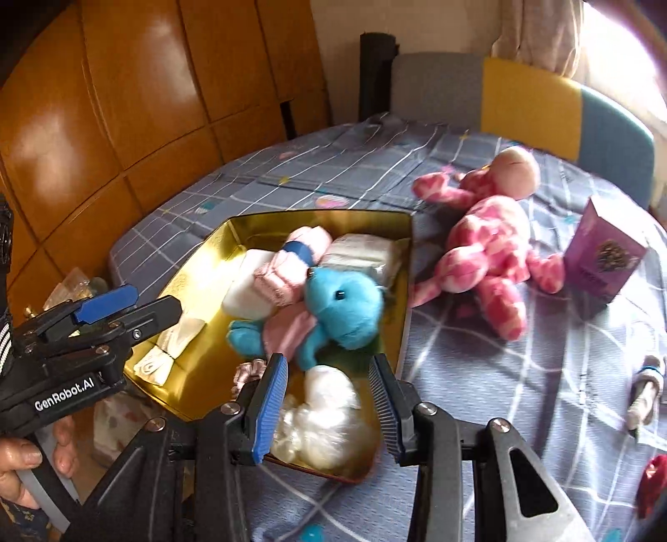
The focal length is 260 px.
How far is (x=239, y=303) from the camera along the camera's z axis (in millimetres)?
251

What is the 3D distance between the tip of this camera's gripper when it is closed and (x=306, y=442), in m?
0.071

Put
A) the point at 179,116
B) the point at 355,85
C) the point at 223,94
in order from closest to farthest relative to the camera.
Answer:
the point at 179,116, the point at 223,94, the point at 355,85

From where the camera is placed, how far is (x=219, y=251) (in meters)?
0.361

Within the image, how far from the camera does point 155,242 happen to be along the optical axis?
1.584 ft

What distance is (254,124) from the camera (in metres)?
0.917

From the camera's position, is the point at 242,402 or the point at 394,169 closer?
the point at 242,402

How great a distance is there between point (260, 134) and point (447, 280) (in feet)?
3.666

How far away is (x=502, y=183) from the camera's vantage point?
10.20 inches

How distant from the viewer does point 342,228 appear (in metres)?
0.327

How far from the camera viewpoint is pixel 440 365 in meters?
0.210

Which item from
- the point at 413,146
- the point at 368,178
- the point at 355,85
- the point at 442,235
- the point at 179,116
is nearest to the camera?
the point at 442,235

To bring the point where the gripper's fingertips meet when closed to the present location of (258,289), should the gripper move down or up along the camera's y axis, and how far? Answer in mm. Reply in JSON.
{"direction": "up", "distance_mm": 39}

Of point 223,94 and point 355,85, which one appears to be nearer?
point 223,94

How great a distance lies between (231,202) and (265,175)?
13.4cm

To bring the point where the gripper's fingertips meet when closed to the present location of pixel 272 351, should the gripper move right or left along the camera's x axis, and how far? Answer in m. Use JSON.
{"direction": "left", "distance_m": 0.051}

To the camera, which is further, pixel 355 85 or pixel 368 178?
pixel 355 85

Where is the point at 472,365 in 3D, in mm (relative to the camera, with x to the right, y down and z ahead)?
(134, 68, 203)

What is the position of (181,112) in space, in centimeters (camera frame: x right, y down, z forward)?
(-53.1, -64.7, 64.6)

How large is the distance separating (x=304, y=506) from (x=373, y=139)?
0.865 metres

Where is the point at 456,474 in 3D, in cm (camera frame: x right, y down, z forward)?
(3.2, 4.6, 4.6)

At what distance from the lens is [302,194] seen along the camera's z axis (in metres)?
0.482

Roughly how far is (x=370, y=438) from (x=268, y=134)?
1218mm

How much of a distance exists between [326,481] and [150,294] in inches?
15.19

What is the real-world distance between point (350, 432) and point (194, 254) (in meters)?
0.294

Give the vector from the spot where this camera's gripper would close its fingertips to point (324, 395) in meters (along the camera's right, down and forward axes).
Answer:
(-0.003, 0.034, 0.035)

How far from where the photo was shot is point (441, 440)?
0.197ft
